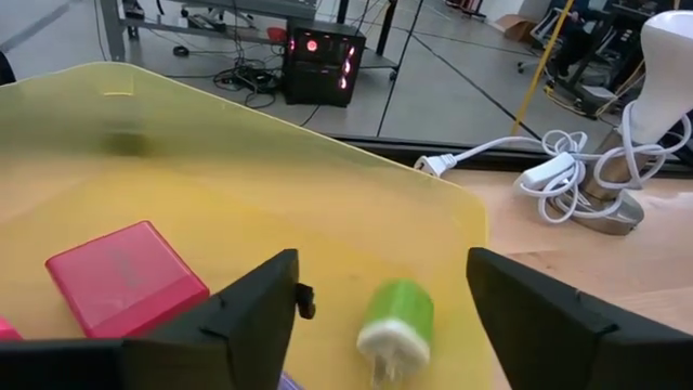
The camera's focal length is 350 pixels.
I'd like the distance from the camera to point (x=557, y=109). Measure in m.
Estimated at 3.531 m.
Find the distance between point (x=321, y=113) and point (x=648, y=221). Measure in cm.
Roughly 206.9 cm.
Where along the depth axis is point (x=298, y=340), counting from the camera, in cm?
It's 17.8 cm away.
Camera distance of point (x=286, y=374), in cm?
The camera is 16.2 cm from point (x=286, y=374).
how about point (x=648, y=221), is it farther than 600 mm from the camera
nope
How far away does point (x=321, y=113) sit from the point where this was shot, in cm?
About 228.4 cm from the camera.
